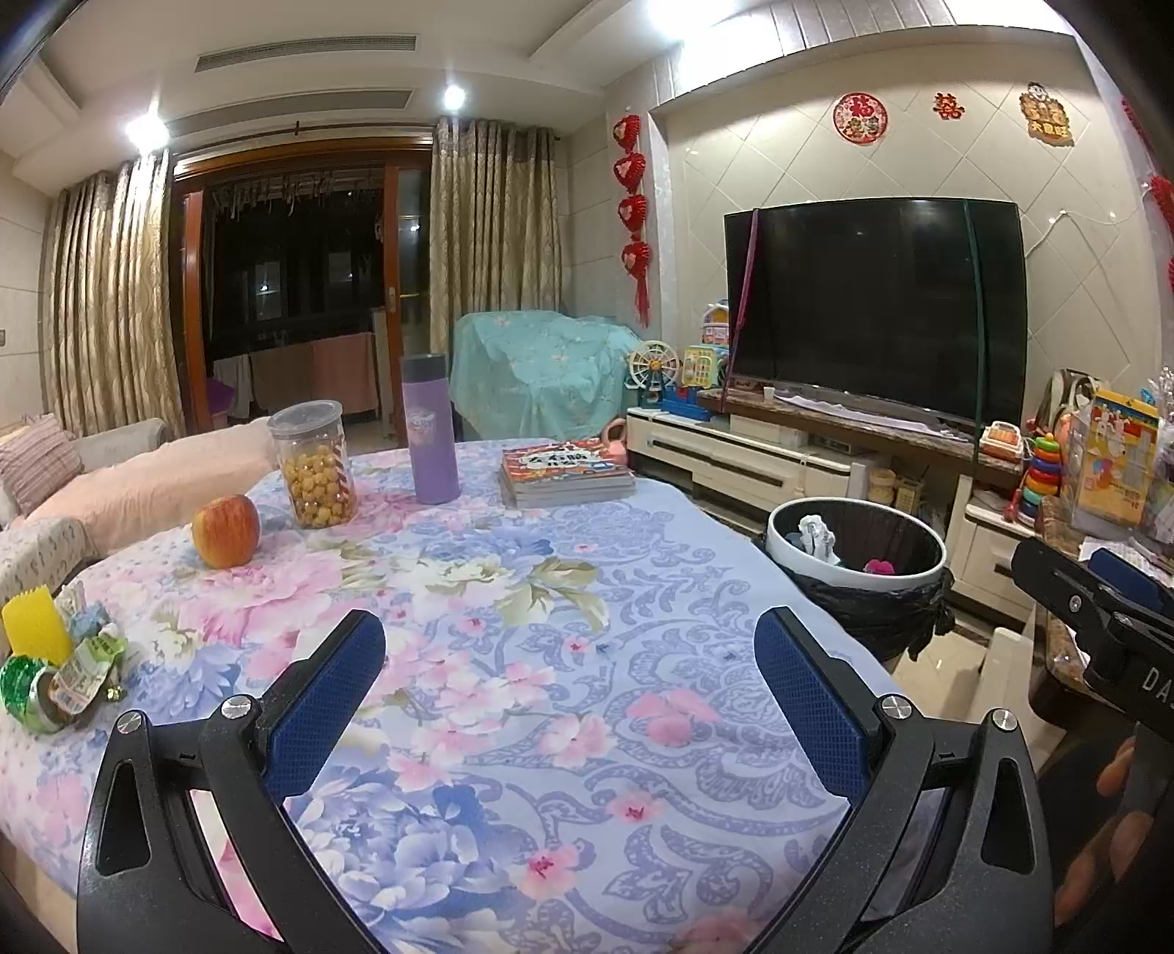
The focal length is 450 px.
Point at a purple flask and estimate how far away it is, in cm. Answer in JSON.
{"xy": [425, 372], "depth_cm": 53.8}
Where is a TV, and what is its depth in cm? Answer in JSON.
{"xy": [862, 299], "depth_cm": 118.8}
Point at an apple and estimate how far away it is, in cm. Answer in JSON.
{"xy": [226, 531], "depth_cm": 39.7}
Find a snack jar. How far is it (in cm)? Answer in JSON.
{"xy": [307, 432], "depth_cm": 48.1}
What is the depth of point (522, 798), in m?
0.19
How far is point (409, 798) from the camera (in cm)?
18.7
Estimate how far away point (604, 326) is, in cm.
232.6
